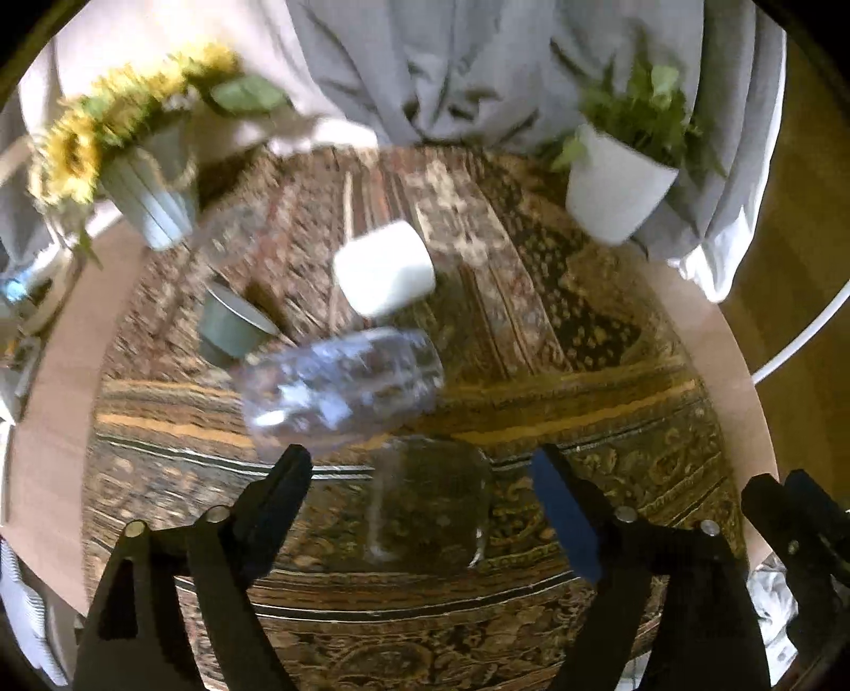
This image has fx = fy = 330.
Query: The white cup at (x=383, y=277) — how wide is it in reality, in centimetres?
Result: 7.5 cm
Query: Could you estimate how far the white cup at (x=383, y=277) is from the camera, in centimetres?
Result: 24.6 cm
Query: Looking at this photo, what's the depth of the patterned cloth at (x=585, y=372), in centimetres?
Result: 27.3 cm
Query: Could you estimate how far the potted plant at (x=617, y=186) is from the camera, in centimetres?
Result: 30.2 cm
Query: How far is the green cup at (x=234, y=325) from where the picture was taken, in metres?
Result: 0.209 m
